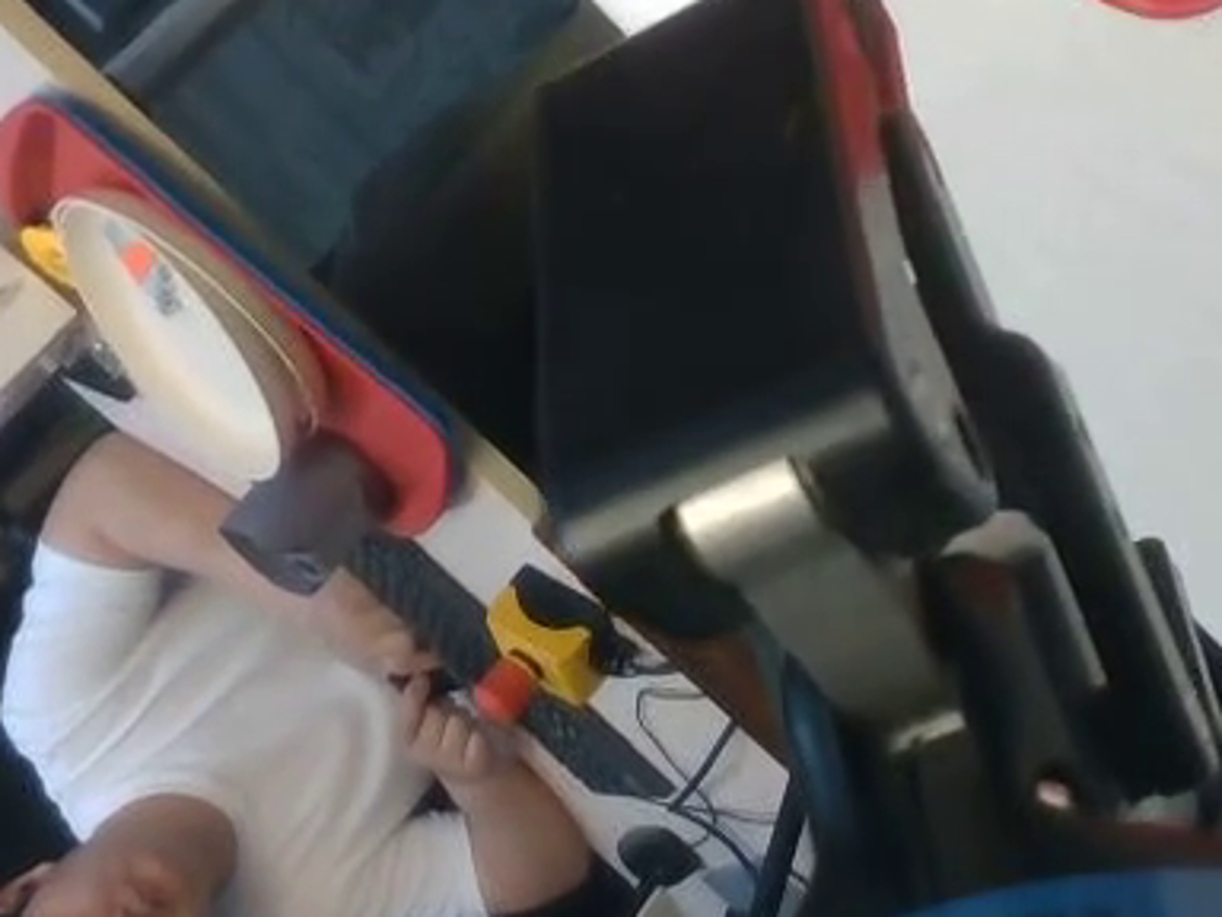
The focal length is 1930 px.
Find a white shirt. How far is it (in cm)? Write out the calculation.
Position in the image: (147, 686)
Endpoints: (19, 629), (485, 915)
Span in the image = √((485 − 19)² + (915 − 629)²) = 547 px
Physical span ≈ 54.0 cm
Depth = focal length × physical span ÷ span in the image = 1930 × 54.0 ÷ 547 = 190.5 cm
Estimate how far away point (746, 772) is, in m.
1.506
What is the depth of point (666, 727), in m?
1.529
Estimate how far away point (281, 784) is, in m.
1.961
